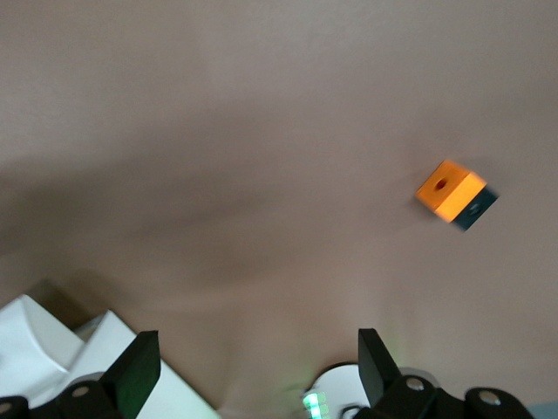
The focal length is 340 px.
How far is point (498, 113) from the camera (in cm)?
51.5
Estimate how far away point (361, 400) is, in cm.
64.0
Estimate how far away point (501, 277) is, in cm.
63.7
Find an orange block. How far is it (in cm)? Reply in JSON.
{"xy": [452, 187], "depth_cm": 49.5}
